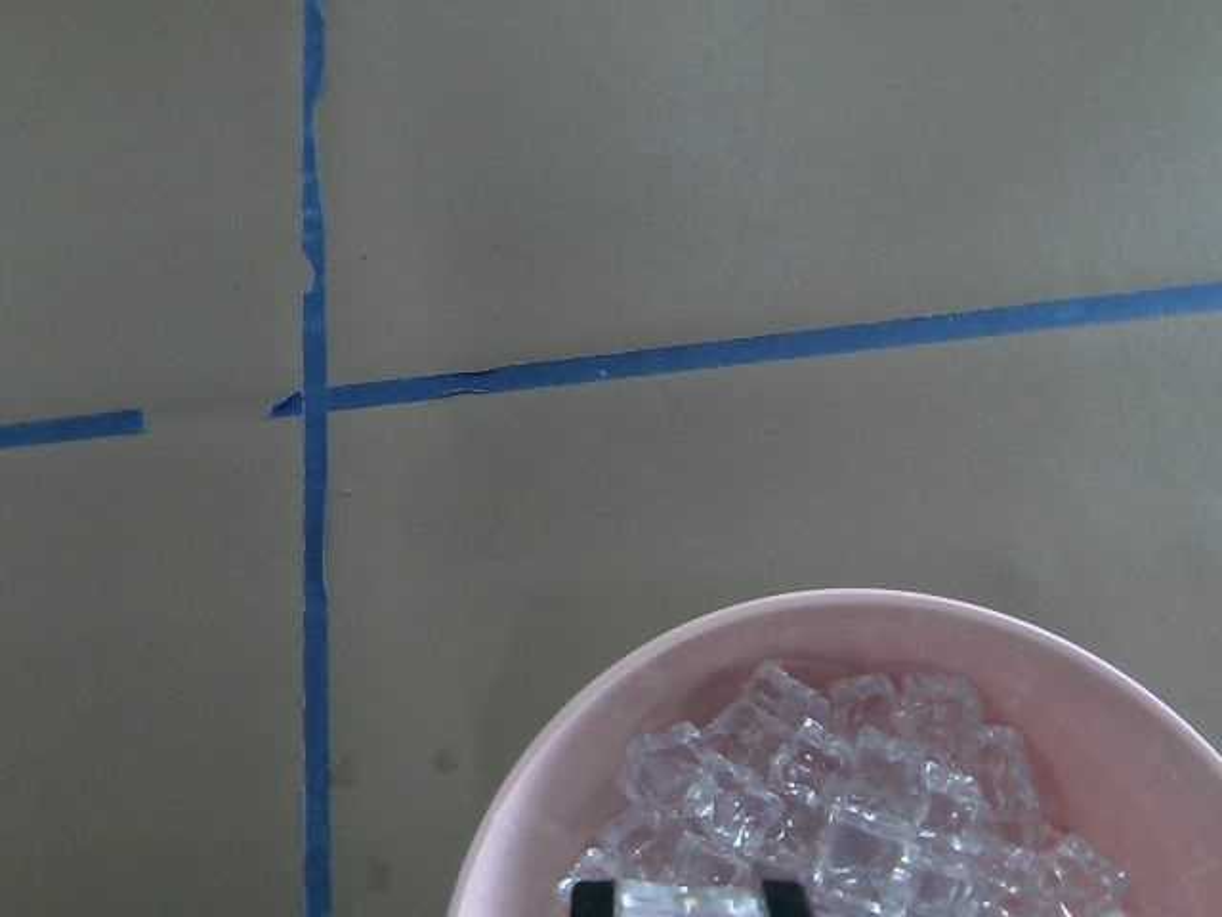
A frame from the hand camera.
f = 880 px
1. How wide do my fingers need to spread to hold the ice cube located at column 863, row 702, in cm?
1.9 cm
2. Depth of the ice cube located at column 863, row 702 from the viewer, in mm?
263 mm
